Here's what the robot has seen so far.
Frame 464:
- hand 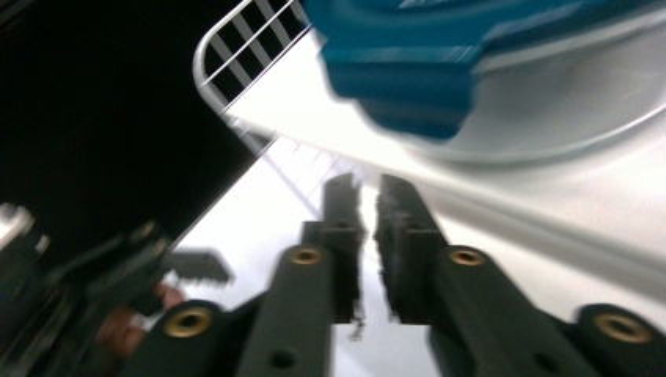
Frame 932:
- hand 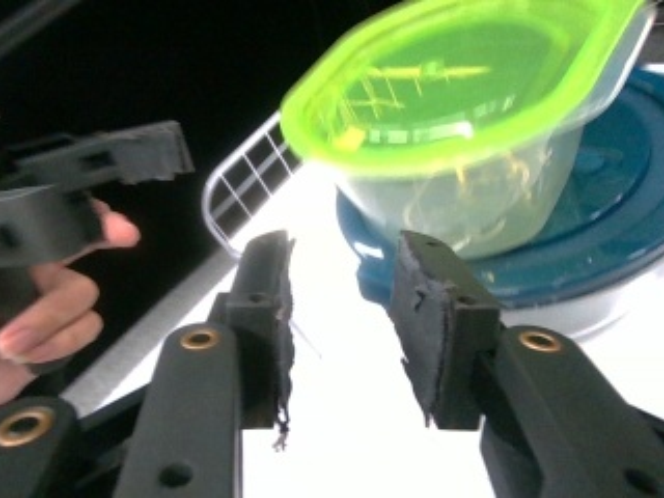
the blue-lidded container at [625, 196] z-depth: 167 mm
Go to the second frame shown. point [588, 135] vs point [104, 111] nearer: point [588, 135]
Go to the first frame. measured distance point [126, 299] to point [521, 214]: 313 mm
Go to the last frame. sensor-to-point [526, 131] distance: 116 mm
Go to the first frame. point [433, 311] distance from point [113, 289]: 193 mm
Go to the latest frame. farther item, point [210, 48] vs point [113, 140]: point [210, 48]
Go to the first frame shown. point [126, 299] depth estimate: 199 mm
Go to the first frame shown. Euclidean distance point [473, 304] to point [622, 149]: 348 mm
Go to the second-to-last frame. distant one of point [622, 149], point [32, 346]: point [622, 149]
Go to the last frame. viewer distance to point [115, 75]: 1024 mm
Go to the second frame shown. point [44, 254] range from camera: 151 mm
